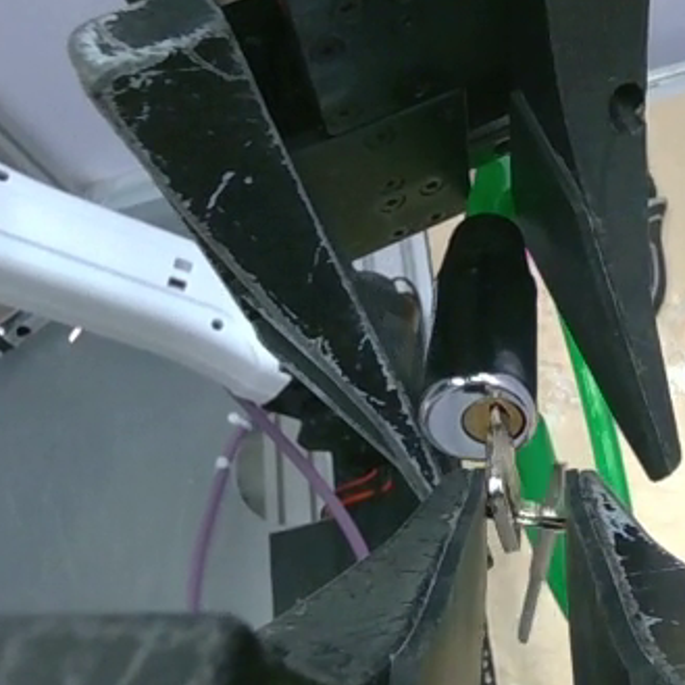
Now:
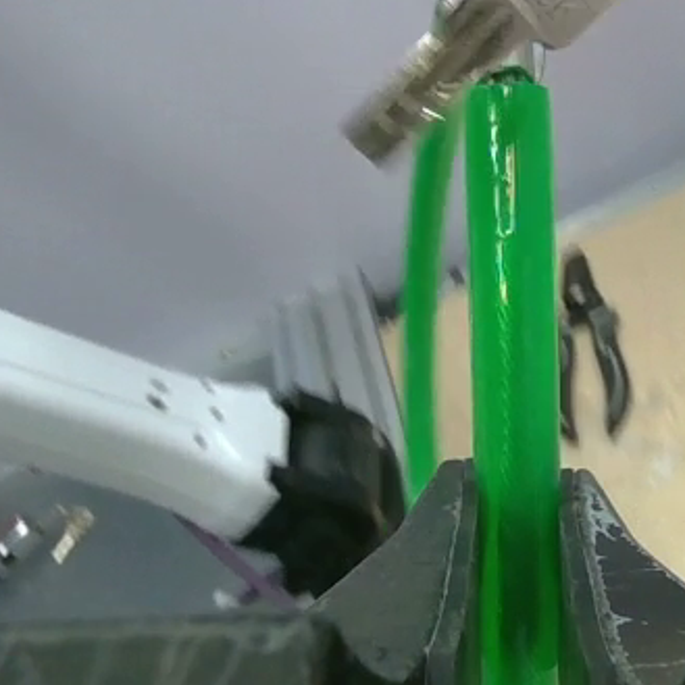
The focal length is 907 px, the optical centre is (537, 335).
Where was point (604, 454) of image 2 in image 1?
hidden
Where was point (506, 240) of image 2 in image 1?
moved
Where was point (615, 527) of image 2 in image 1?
on the gripper
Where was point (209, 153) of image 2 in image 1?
out of view
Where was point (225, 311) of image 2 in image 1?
hidden
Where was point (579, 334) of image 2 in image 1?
hidden
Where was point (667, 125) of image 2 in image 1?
out of view
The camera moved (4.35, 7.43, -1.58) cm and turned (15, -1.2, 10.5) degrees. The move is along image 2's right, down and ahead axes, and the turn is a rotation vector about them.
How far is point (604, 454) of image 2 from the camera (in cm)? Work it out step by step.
Same point in image 1: hidden, so can't triangulate
Depth by eye ≈ 58.7 cm
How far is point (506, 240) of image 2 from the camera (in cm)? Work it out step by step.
Same point in image 1: it moved, so can't triangulate
Depth by eye ≈ 12.2 cm
